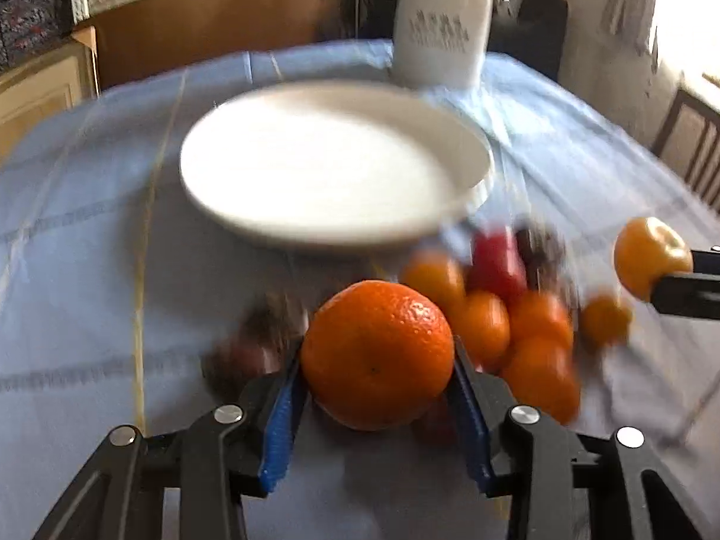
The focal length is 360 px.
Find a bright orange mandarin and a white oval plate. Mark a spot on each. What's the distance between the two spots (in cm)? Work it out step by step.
Bright orange mandarin: at (378, 346), depth ~ 8.9 cm
White oval plate: at (329, 164), depth ~ 30.1 cm
Gap in the image plane ~ 10.8 cm
Depth gap = 30.1 - 8.9 = 21.2 cm
Total distance = sqrt(gap in the image plane**2 + depth gap**2) = sqrt(10.8**2 + 21.2**2) = 23.8 cm
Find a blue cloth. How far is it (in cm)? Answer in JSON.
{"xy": [83, 297], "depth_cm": 19.0}
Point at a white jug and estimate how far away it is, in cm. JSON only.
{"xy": [444, 3], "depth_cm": 39.5}
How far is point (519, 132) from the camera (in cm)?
40.7
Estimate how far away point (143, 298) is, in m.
0.20
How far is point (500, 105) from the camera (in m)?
0.47
